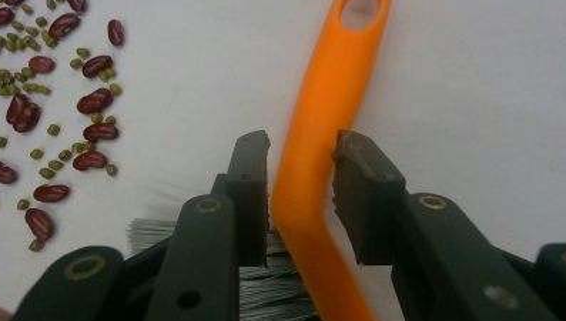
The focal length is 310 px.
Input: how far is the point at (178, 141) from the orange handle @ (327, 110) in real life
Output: about 6.8 centimeters
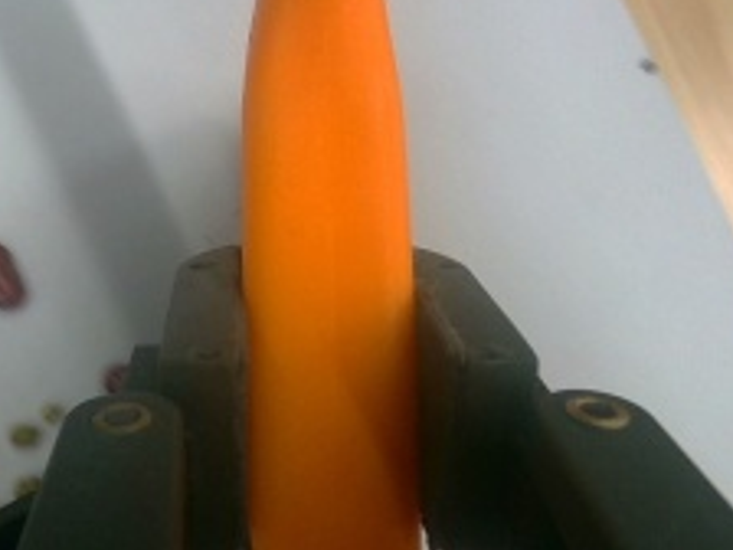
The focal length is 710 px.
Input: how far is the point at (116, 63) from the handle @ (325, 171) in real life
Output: about 9.8 centimeters
